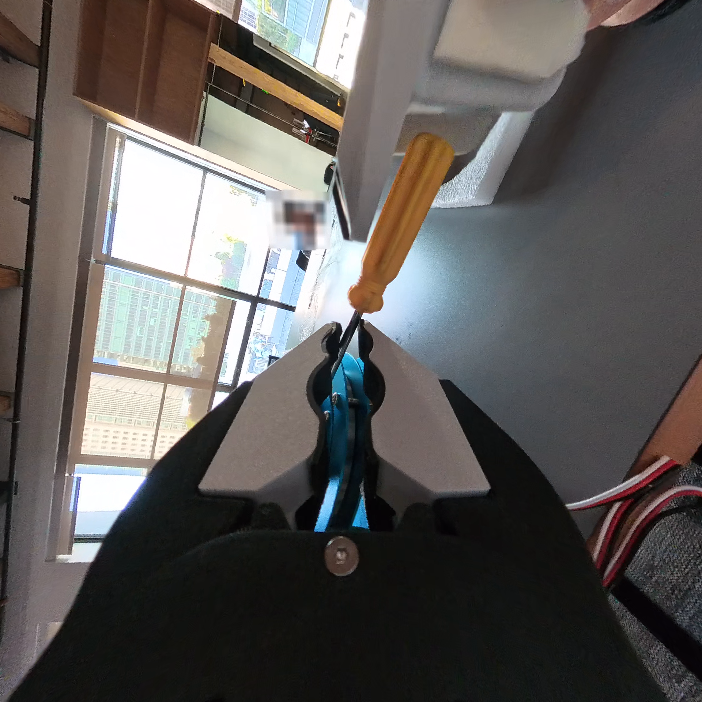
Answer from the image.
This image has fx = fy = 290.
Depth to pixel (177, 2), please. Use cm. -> Approximately 228.9 centimeters
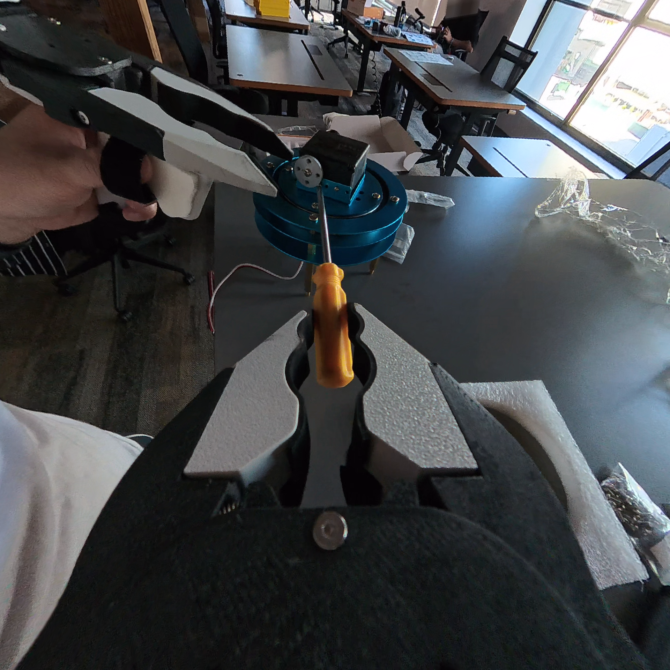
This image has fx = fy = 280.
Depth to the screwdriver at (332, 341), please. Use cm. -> Approximately 13.2 centimeters
